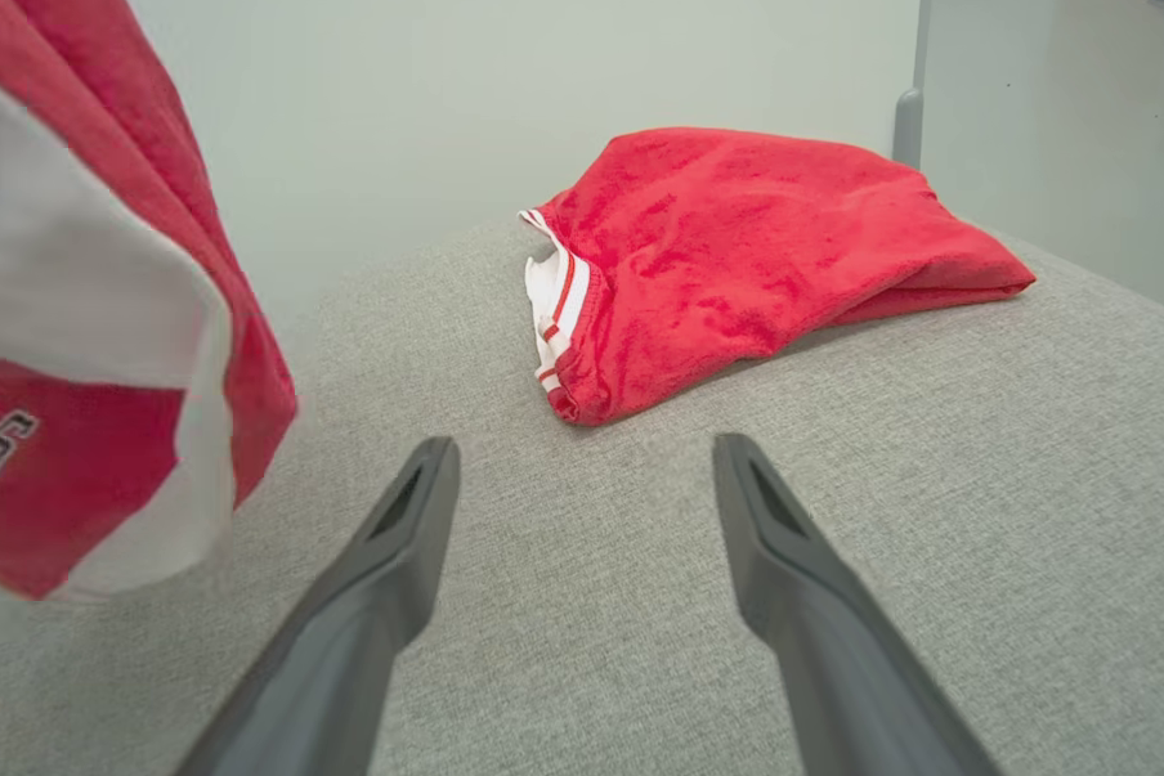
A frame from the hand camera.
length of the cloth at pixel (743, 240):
212 millimeters.
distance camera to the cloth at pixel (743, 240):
302 millimeters.
